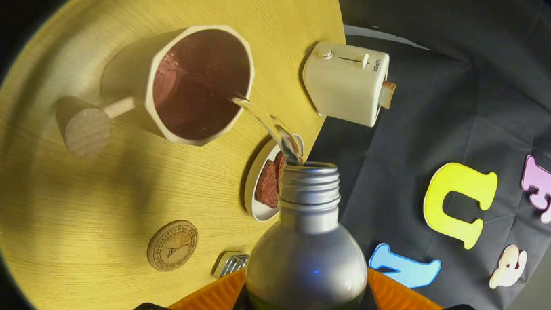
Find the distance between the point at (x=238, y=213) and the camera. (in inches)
16.0 in
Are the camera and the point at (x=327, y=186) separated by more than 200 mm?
No
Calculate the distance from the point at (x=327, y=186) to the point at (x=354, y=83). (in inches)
13.5 in
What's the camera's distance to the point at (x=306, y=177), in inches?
3.6 in
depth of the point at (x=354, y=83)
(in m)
0.368 m
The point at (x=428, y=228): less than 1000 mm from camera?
Yes
